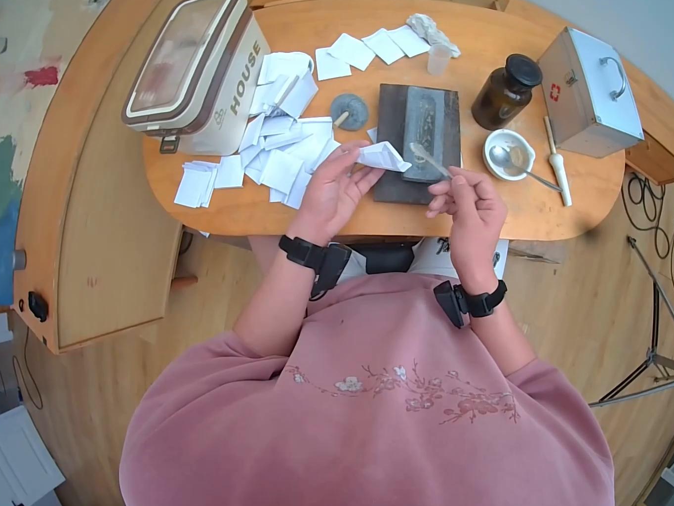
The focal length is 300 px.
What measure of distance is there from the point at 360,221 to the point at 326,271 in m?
0.126

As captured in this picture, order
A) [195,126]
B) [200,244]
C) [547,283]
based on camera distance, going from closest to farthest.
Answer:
1. [195,126]
2. [547,283]
3. [200,244]

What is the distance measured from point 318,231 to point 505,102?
1.241ft

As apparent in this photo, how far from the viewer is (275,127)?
519 mm

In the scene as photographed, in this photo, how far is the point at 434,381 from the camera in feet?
0.941

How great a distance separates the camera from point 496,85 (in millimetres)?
387

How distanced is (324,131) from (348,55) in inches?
7.45

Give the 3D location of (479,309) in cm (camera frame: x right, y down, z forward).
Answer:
(19.2, 7.6, 37.3)

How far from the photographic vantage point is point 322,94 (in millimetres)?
538

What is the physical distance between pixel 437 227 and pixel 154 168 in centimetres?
61.6

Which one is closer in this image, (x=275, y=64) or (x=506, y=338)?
(x=506, y=338)

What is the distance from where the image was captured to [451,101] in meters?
0.470

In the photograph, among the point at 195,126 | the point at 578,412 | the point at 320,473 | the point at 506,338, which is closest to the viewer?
the point at 320,473

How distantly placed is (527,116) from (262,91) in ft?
1.760

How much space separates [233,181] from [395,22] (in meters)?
0.490

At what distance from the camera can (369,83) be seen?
523 millimetres

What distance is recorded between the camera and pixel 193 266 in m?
1.272

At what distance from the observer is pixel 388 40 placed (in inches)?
20.15

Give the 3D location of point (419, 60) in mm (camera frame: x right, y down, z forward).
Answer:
(156, -397, 511)

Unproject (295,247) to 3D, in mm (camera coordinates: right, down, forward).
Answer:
(-59, -8, 431)

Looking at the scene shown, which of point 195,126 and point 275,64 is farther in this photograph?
point 275,64

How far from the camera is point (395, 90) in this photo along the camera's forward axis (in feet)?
1.583
